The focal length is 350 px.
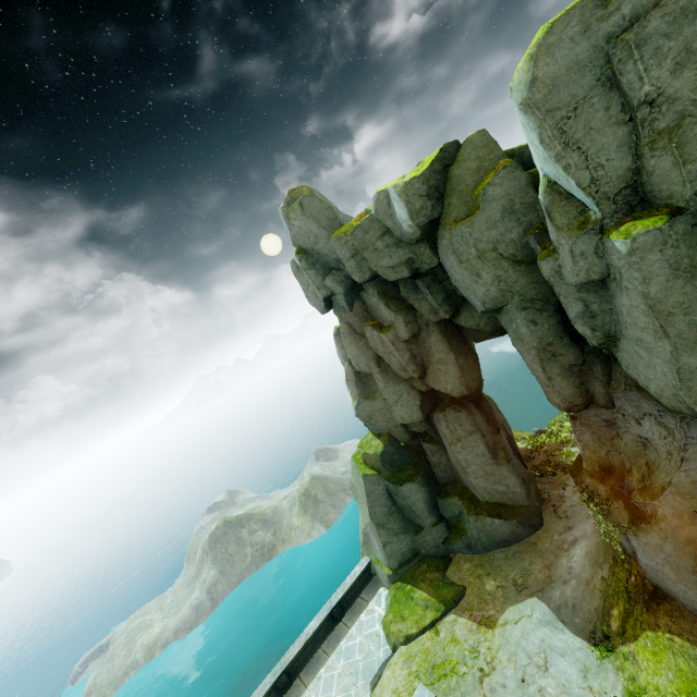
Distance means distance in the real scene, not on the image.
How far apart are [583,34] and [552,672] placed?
17.3 metres

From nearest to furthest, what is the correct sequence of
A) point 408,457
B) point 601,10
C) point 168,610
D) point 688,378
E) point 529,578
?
point 601,10, point 688,378, point 529,578, point 408,457, point 168,610

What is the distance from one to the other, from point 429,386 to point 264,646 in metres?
41.5

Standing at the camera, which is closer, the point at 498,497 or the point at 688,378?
the point at 688,378

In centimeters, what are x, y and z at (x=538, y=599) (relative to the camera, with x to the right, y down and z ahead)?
(742, 980, 1360)

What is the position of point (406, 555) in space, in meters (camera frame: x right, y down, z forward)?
(3.11, 11.06, 18.58)

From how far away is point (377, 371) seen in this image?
1809 cm

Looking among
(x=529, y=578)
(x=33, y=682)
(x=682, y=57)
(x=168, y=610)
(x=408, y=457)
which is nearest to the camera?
(x=682, y=57)

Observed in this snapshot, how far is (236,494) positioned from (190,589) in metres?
19.6

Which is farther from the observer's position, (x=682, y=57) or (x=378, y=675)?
(x=378, y=675)

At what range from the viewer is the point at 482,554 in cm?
1678

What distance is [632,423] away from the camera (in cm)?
1042

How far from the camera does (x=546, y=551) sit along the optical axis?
15.1 m

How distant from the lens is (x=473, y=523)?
17.1m

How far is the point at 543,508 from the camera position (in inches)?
671

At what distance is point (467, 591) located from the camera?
15.5 m

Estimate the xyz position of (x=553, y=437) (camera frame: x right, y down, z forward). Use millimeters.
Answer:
(13143, 5683, 22312)

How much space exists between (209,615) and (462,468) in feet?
147

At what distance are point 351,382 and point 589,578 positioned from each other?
41.2 ft

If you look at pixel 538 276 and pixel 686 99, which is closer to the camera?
pixel 686 99

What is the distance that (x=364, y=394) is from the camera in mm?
19141

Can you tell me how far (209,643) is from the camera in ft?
137

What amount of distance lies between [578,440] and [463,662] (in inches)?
369
